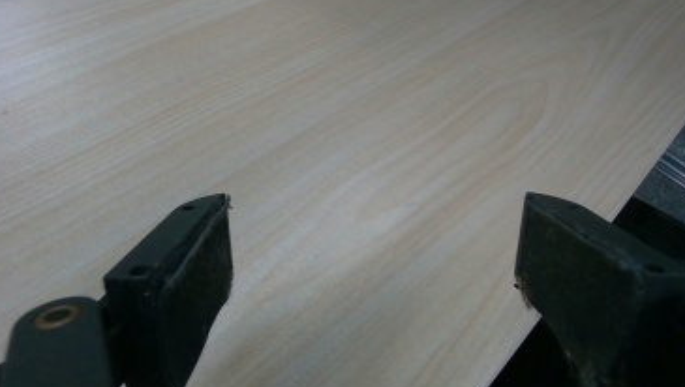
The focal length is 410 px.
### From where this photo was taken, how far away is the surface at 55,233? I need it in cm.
~12.8 cm

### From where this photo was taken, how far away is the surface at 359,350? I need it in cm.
~12.3 cm

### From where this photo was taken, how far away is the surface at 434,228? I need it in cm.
~15.0 cm

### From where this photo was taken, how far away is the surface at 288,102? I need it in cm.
~17.4 cm

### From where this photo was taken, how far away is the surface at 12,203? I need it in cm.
~13.2 cm

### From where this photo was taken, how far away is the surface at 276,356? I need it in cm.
~11.9 cm

